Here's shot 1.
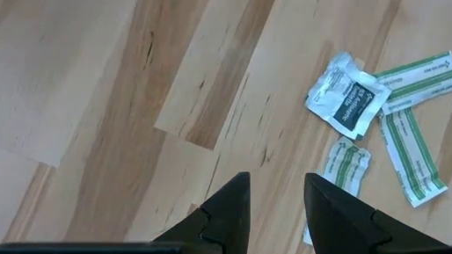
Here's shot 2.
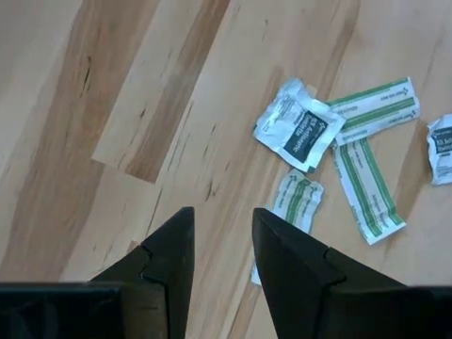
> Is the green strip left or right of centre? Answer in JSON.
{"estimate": "right"}
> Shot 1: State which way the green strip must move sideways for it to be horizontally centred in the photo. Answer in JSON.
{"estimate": "left"}
